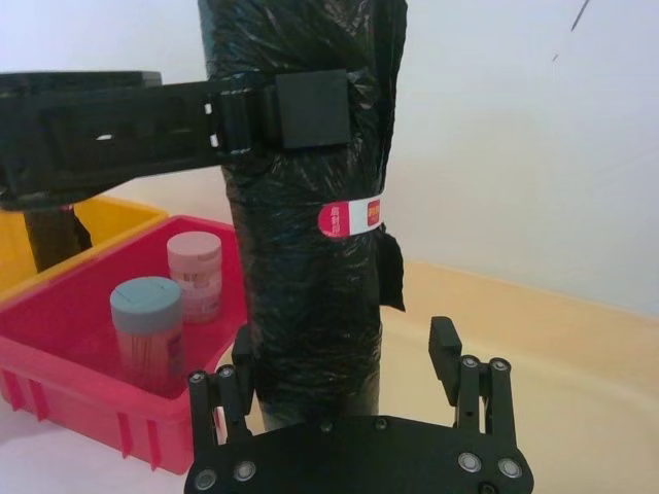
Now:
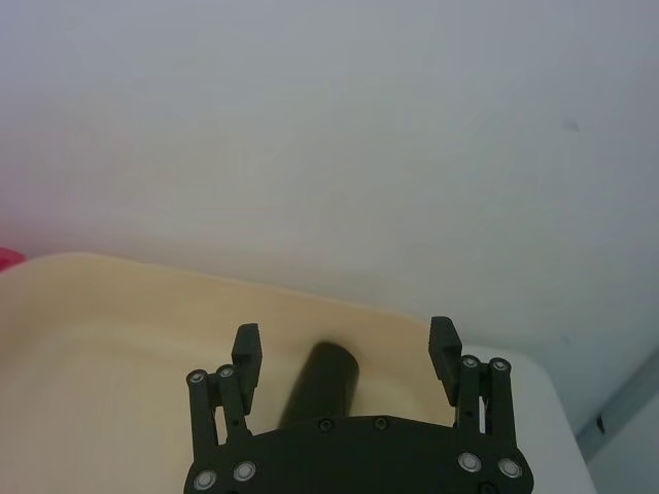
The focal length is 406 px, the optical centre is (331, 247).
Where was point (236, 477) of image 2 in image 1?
on the gripper
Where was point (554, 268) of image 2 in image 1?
out of view
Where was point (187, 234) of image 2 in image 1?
[417, 253]
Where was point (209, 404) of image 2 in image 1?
on the gripper
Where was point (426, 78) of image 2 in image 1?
out of view
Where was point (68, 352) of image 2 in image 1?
hidden
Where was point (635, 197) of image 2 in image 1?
out of view
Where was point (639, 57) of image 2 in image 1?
out of view
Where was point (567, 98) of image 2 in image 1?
out of view
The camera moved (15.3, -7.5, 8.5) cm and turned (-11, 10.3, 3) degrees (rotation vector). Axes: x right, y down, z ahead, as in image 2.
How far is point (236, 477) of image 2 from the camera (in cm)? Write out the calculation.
Same point in image 1: it moves with the camera, so can't triangulate
Estimated depth ~ 10.2 cm
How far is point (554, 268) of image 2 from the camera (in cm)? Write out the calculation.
Same point in image 1: out of view, so can't triangulate
Estimated depth ~ 35.9 cm
